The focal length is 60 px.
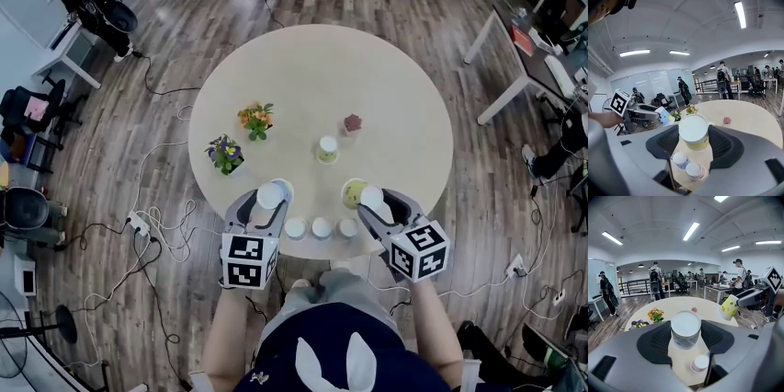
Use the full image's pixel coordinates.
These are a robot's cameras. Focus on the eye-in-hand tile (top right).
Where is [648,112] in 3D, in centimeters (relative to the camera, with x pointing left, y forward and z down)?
(14.0, 20.1, 5.3)

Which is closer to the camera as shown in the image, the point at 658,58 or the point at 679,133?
the point at 679,133

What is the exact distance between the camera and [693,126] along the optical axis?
3.76 inches

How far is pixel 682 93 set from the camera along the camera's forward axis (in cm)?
287.2

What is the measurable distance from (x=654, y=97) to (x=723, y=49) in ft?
15.375

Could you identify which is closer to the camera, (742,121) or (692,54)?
(742,121)

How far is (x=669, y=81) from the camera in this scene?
11.927 ft

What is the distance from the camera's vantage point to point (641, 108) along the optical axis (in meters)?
0.233

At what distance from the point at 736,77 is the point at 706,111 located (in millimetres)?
3227

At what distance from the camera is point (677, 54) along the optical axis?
3657 mm

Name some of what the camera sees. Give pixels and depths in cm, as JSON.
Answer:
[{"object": "yellow cup", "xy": [694, 133], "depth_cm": 8.7}]

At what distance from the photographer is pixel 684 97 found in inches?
113.99

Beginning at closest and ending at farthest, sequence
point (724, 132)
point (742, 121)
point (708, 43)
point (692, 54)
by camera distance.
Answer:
point (724, 132) < point (742, 121) < point (708, 43) < point (692, 54)

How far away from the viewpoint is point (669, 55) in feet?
11.145

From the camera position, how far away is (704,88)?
4.613 m

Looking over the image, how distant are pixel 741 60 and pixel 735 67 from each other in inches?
26.92

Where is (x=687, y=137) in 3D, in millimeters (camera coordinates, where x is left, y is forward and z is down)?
(-1, 87, 64)

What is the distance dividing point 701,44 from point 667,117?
4.546 meters
